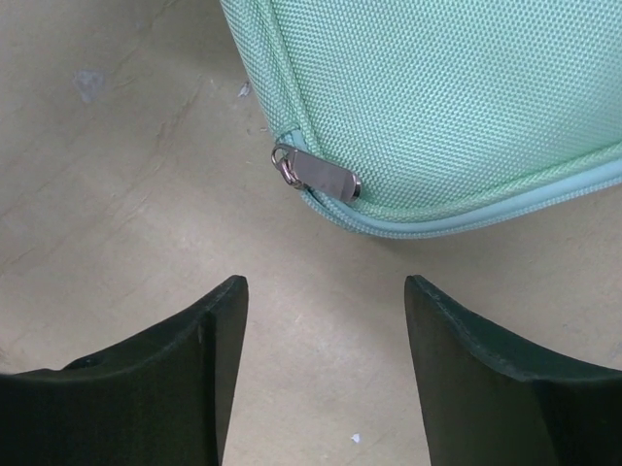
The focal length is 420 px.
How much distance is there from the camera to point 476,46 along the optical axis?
13.0 centimetres

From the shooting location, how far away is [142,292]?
9.77 inches

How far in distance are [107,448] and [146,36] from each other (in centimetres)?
22.2

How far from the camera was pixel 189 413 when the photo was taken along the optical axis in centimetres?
8.9

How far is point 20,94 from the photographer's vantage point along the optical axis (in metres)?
0.24

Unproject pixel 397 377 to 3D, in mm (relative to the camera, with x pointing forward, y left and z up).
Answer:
(245, -51, -85)

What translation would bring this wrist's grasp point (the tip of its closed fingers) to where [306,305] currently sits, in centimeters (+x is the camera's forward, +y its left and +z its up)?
(9.3, 0.8, -2.4)

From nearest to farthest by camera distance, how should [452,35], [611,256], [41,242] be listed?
1. [452,35]
2. [611,256]
3. [41,242]

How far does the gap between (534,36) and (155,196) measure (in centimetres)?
19.6

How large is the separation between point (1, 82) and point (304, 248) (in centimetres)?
18.8

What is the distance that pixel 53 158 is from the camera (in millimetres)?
241

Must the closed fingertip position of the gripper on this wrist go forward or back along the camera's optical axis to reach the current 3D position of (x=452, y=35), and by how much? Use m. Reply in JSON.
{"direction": "back", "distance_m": 0.018}

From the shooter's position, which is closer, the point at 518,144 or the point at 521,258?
the point at 518,144

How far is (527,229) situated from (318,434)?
0.17 m

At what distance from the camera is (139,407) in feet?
0.22

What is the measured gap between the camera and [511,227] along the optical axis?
0.23m

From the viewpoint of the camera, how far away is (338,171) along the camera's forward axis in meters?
0.13

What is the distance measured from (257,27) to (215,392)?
117 mm

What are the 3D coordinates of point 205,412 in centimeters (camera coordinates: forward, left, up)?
(10.0, 2.5, -4.3)

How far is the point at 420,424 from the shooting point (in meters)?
0.25

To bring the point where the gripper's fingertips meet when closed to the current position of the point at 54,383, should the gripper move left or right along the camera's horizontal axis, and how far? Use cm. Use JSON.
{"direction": "left", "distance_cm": 3.3}

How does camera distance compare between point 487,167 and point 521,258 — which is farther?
point 521,258

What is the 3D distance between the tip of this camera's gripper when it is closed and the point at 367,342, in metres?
0.11

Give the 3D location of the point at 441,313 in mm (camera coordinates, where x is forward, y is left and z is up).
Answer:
(103, -32, -20)

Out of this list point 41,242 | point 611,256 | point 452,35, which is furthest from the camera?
point 41,242

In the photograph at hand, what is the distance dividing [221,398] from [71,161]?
18.7 cm

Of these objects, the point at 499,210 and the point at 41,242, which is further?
the point at 41,242
